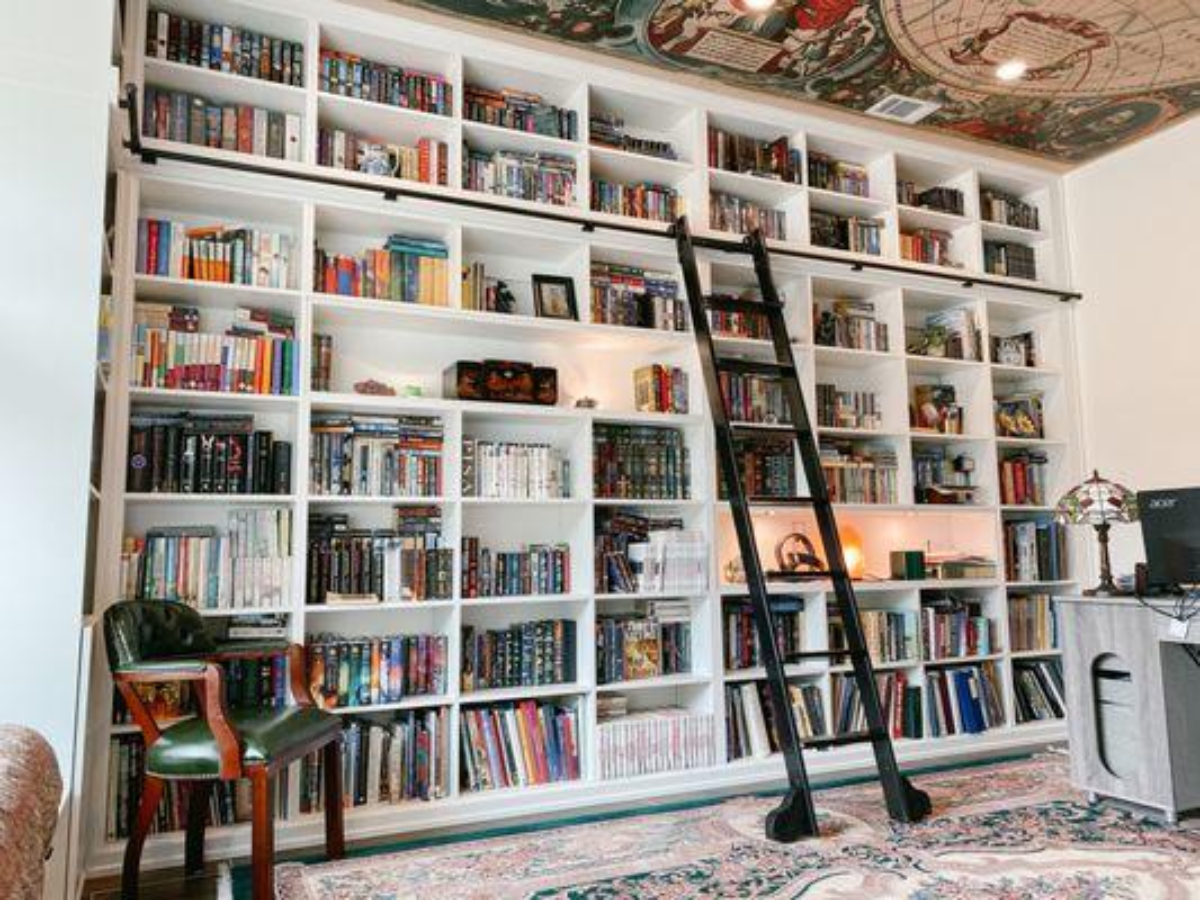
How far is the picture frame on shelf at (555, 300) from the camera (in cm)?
369.1
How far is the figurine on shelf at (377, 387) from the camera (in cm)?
335.4
